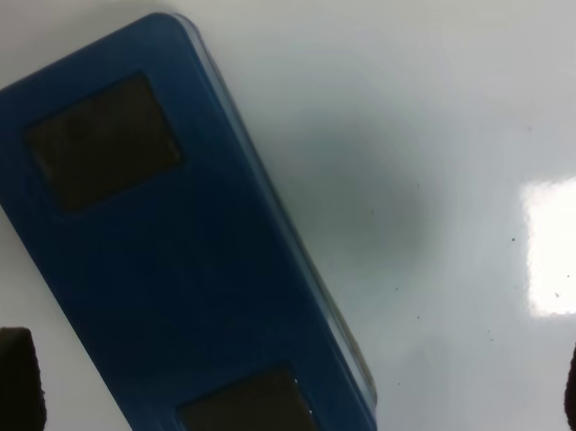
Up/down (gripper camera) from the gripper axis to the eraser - up
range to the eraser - 145 mm
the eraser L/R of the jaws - left
